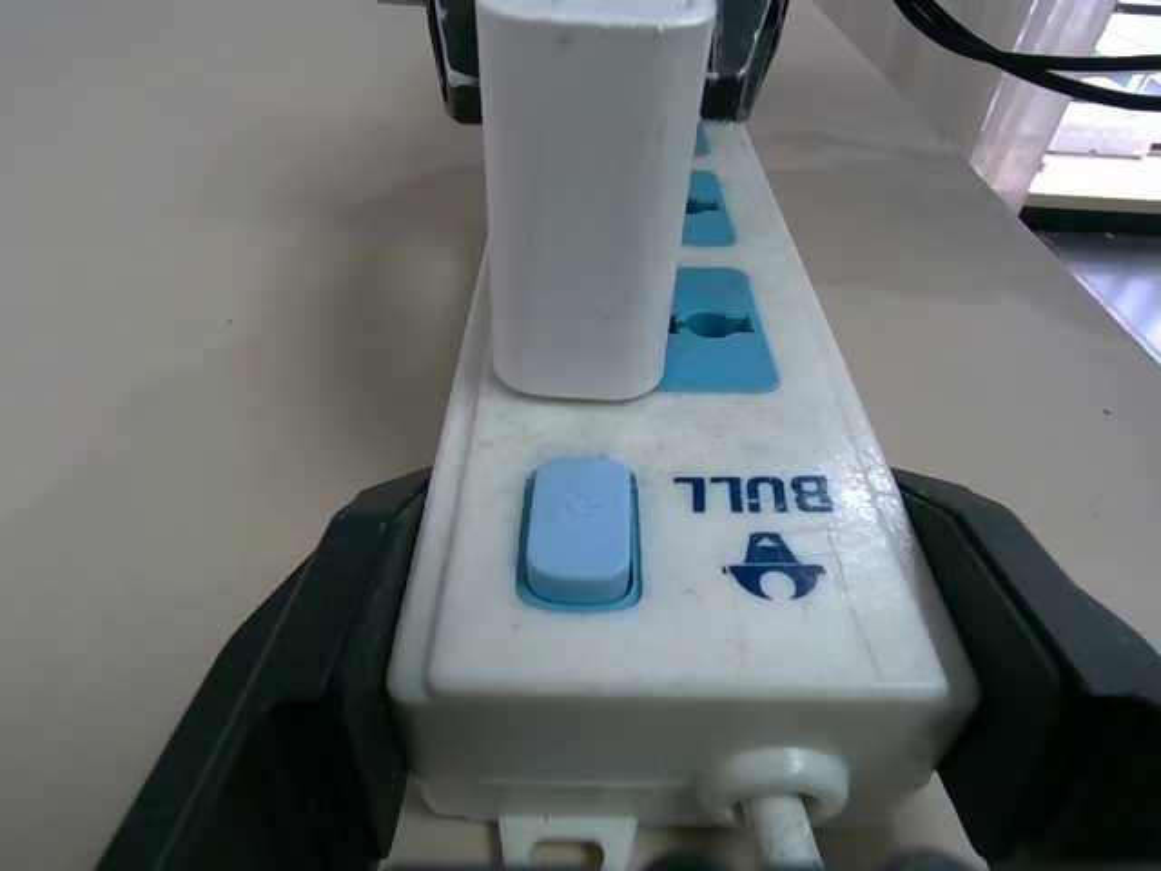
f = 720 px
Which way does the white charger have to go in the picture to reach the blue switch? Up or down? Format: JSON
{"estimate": "down"}
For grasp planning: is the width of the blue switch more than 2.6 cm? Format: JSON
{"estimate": false}
